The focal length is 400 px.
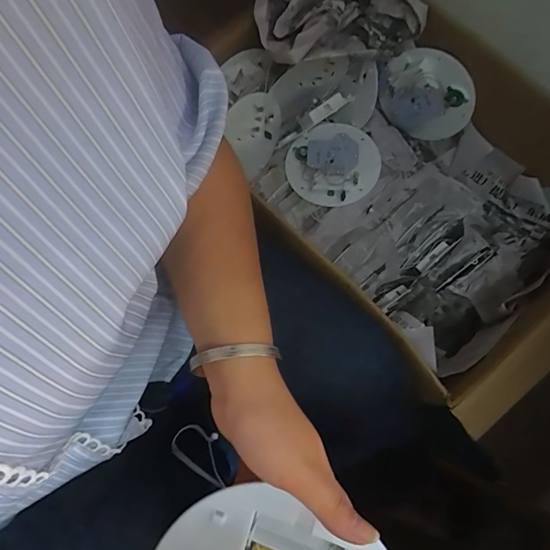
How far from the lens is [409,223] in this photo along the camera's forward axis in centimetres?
64.0

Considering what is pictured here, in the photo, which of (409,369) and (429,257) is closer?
(409,369)

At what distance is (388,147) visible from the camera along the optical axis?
67.3cm

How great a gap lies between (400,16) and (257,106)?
8.62 inches

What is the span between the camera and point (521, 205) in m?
0.596

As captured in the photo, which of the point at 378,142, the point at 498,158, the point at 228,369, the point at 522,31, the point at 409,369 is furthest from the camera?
the point at 378,142

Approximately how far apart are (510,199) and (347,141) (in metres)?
0.260

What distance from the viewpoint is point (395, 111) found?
0.639 m

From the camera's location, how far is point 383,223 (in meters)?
0.640

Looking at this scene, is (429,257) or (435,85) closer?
(435,85)

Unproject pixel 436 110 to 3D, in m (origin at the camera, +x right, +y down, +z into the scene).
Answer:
(0.245, -0.250, 0.606)

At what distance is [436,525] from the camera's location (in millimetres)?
658

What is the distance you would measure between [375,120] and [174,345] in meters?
0.528

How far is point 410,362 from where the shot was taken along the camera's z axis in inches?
16.18

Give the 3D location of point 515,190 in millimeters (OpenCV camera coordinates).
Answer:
(355, -124, 588)

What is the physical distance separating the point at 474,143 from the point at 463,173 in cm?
5.6

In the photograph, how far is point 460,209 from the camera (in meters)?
0.609

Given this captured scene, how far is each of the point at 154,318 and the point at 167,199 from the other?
101 millimetres

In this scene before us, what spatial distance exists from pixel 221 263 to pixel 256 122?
415mm

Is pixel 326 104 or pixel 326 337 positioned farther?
pixel 326 104

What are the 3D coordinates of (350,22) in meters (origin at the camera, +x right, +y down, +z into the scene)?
(0.110, -0.369, 0.583)

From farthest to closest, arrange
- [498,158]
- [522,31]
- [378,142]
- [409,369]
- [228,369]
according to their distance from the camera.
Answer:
[378,142]
[498,158]
[522,31]
[409,369]
[228,369]

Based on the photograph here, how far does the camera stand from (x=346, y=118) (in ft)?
2.204
